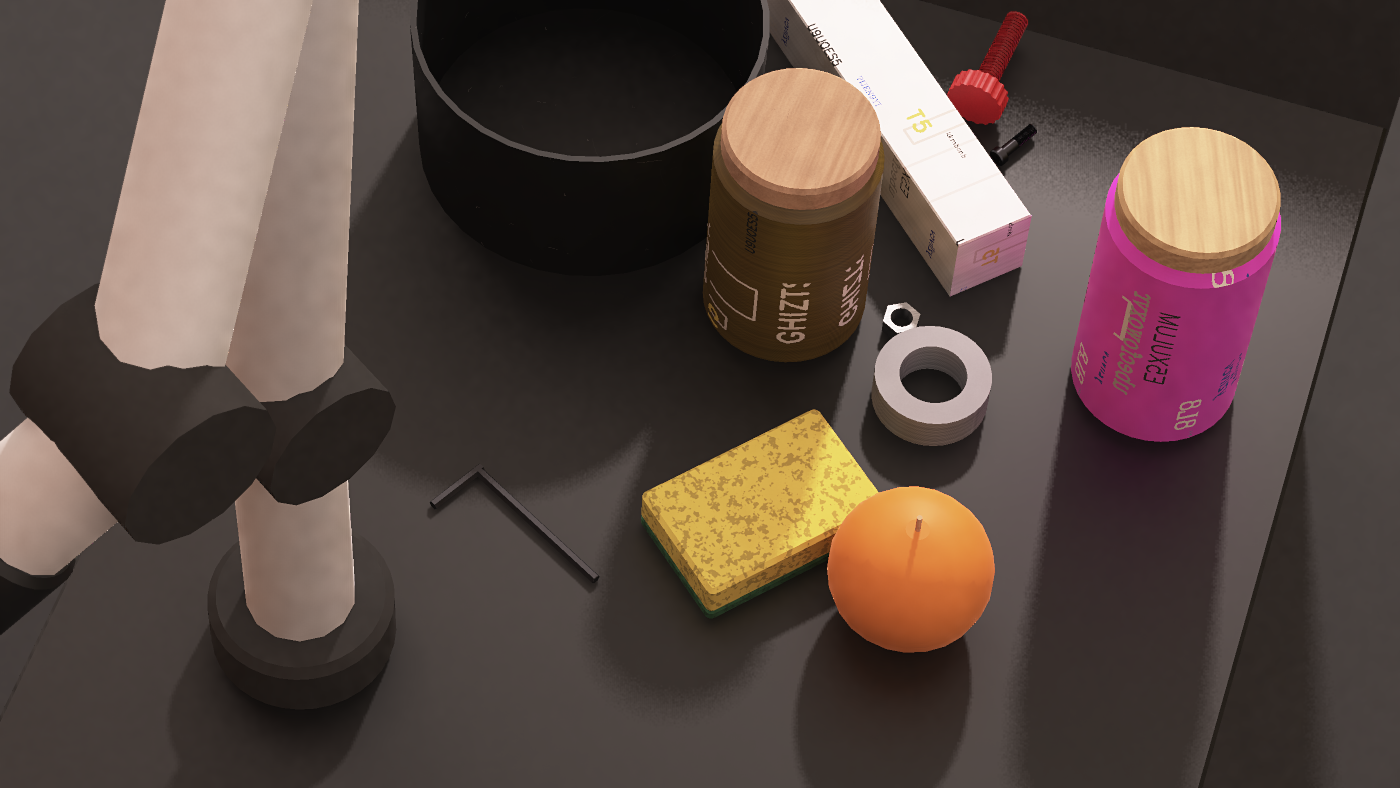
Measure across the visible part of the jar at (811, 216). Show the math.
Physical size ≈ 7.6 cm
Endpoints: (709, 207), (875, 222)
Size in the image = √((875 - 709)² + (222 - 207)²) = 167 px
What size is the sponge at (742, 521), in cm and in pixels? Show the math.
Physical size ≈ 9.8 cm
Endpoints: (668, 560), (857, 464)
Size in the image = √((857 - 668)² + (560 - 464)²) = 212 px
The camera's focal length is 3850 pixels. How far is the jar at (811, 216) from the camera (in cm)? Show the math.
Depth = focal length · physical size / size in the image = 3850 · 7.6 / 167 = 175.2 cm
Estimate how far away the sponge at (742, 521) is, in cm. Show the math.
Depth = focal length · physical size / size in the image = 3850 · 9.8 / 212 = 178.0 cm
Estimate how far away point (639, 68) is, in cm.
191.6
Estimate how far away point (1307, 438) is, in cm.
275.7
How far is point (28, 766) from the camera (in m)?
1.69
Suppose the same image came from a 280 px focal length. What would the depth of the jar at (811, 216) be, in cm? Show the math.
Depth = focal length · physical size / size in the image = 280 · 7.6 / 167 = 12.7 cm
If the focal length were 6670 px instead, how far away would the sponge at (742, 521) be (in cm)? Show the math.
Depth = focal length · physical size / size in the image = 6670 · 9.8 / 212 = 308.3 cm
